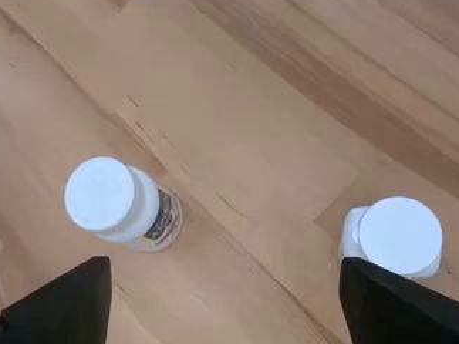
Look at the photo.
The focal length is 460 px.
Operator: How far must I push the gripper forward so the fingertips line up with the white medicine bottle @ 120,205, in m? Answer in a sentence.
Robot: Projected onto the approach axis, the distance from the fingertips to the white medicine bottle @ 120,205 comes to 0.144 m.
